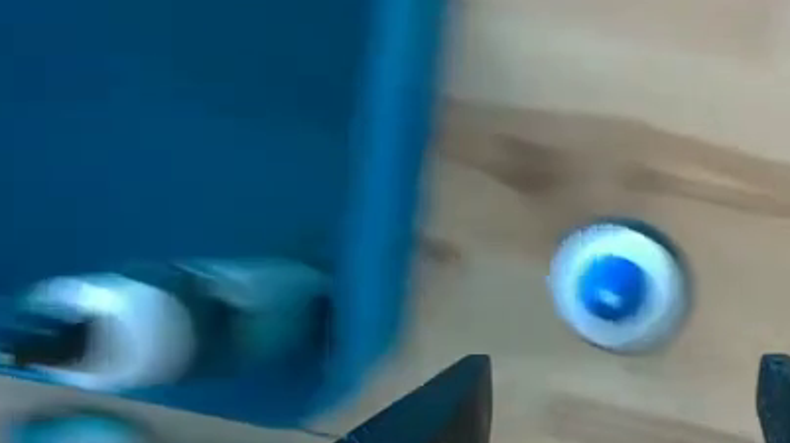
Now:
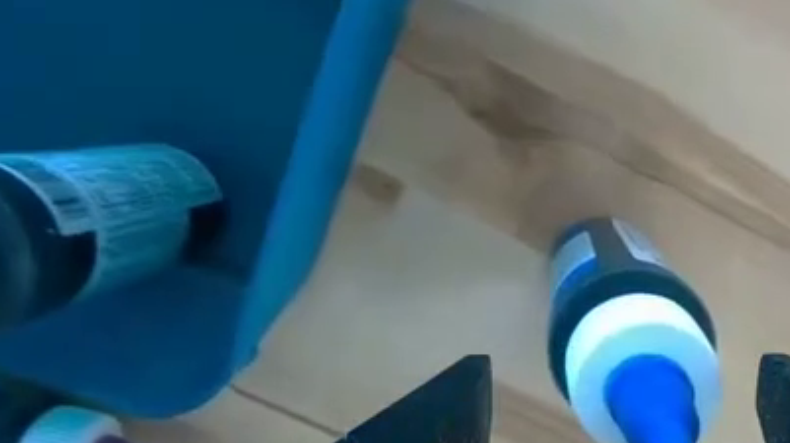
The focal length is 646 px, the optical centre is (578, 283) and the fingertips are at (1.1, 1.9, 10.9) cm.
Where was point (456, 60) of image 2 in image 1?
[478, 144]
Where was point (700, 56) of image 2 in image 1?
[667, 86]
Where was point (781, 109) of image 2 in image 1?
[748, 106]
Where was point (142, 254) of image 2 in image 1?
[272, 333]
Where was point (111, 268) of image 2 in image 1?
[251, 341]
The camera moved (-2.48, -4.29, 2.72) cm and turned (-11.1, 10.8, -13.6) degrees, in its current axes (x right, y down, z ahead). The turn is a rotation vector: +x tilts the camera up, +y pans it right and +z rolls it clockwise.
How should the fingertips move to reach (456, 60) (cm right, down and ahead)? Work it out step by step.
In image 1: (478, 144)
Lens distortion: small
Without the rotation = (478, 144) rotated by (11.1, -10.8, 13.6) degrees = (394, -42)
Parallax in y = -42 - 60 = -102 px
Pixels from centre = -42 - 283 = -325 px
Depth = (focal length * move down - pixels from centre * move ahead) / parallax = (646 * (-4.29) - (-325) * 2.72) / (-102) = (-2771.34 - (-884)) / (-102) = -1887.34 / (-102) = 18.5 cm
Right of the camera = (x - centre x) * depth / focal length = (456 - 578) * 18.5 / 646 = -3.5 cm
Down from the camera = (y - centre y) * depth / focal length = (60 - 283) * 18.5 / 646 = -6.4 cm
Offset = (right, down, depth) - fingertips = (-3.5, -6.4, 18.5) - (1.1, 1.9, 10.9) = (-4.6, -8.3, 7.6) cm
Between the fingers? no
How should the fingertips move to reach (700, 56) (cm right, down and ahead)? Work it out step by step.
In image 1: (667, 86)
Lens distortion: small
Without the rotation = (667, 86) rotated by (11.1, -10.8, 13.6) degrees = (610, -42)
Parallax in y = -42 - 56 = -98 px
Pixels from centre = -42 - 283 = -325 px
Depth = (focal length * move down - pixels from centre * move ahead) / parallax = (646 * (-4.29) - (-325) * 2.72) / (-98) = (-2771.34 - (-884)) / (-98) = -1887.34 / (-98) = 19.3 cm
Right of the camera = (x - centre x) * depth / focal length = (700 - 578) * 19.3 / 646 = 3.6 cm
Down from the camera = (y - centre y) * depth / focal length = (56 - 283) * 19.3 / 646 = -6.8 cm
Offset = (right, down, depth) - fingertips = (3.6, -6.8, 19.3) - (1.1, 1.9, 10.9) = (2.5, -8.7, 8.4) cm
Between the fingers? no
